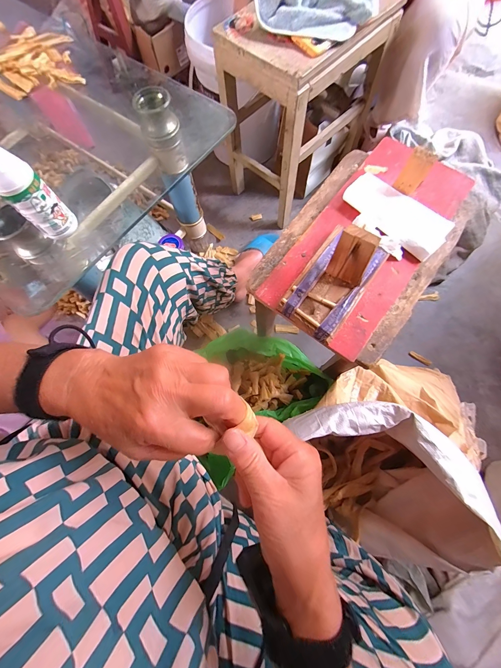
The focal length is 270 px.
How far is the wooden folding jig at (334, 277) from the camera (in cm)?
35.0
